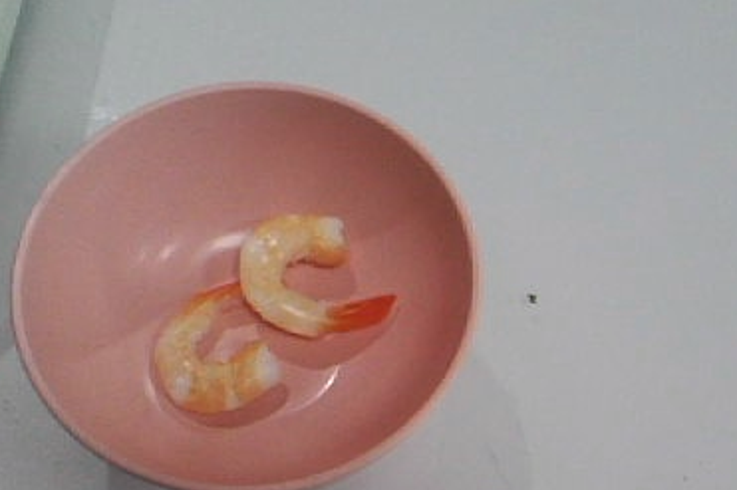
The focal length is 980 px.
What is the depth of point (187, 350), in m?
0.319
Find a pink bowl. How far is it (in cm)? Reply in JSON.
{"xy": [140, 223], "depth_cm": 31.5}
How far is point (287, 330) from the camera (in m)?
0.319
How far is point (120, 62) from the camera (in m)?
0.389
